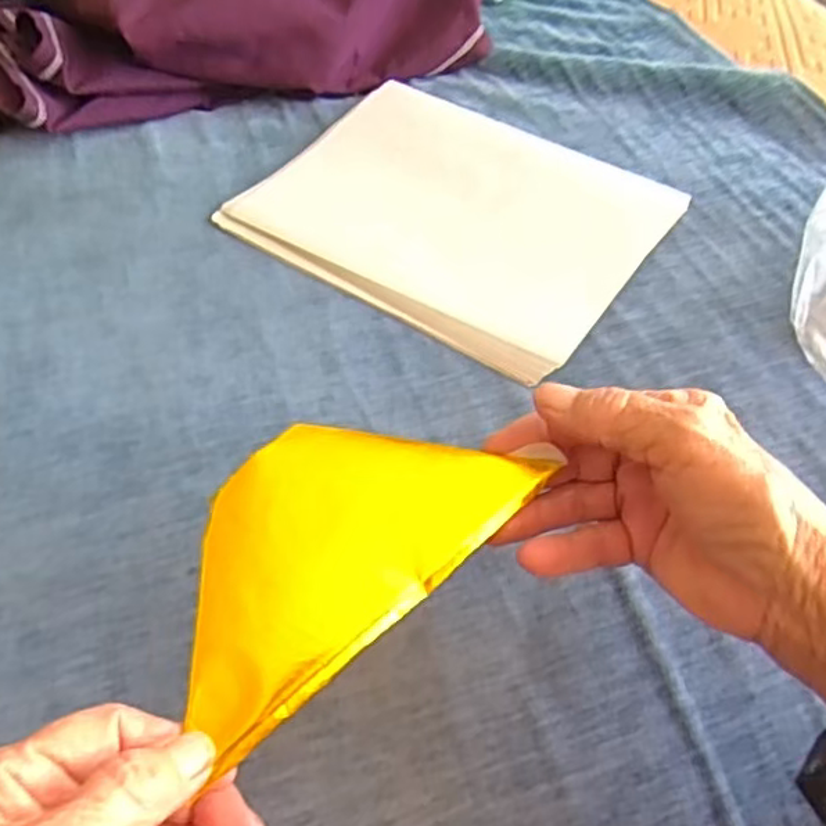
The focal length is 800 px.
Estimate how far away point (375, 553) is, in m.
0.297
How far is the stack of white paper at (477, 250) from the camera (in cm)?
53.1
